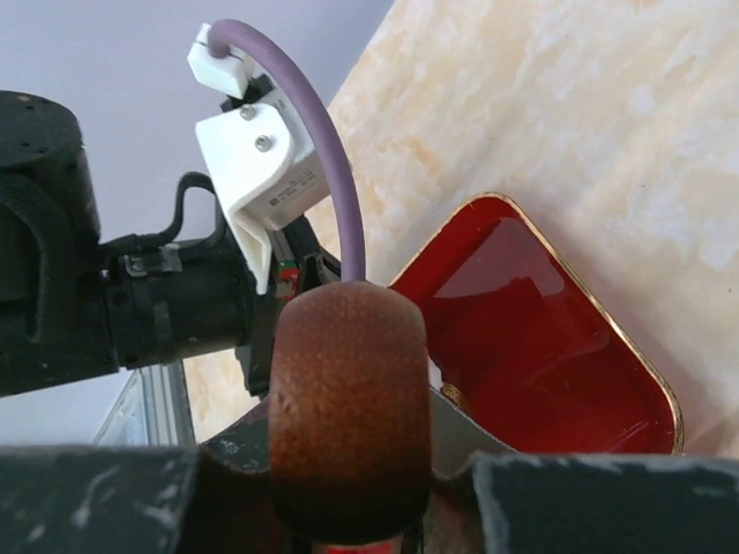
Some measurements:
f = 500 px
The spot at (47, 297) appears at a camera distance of 7.2 in.
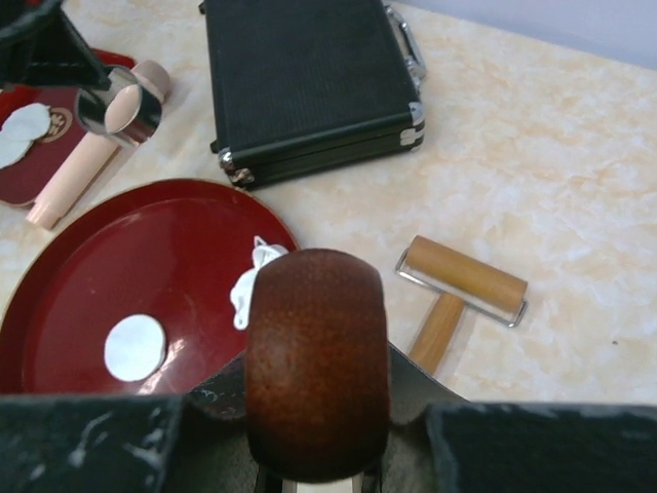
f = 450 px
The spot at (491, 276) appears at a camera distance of 14.9 in.
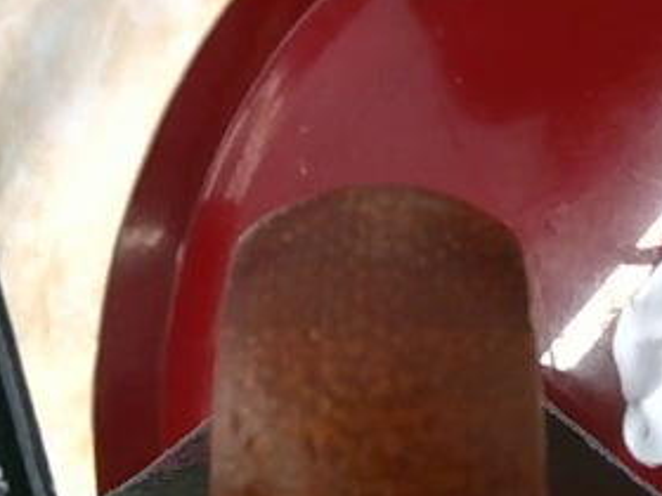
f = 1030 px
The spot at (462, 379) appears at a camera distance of 2.5 in.
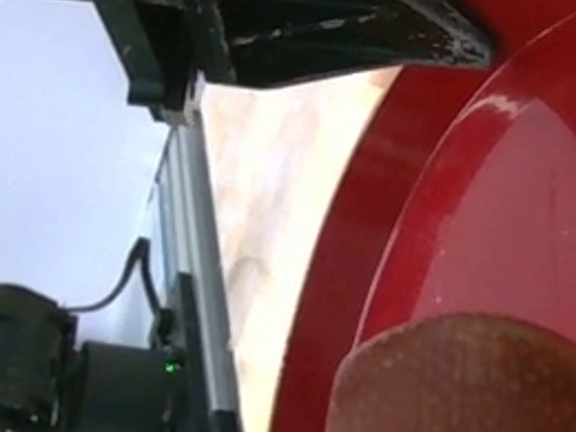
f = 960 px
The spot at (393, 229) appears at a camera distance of 13.7 in.
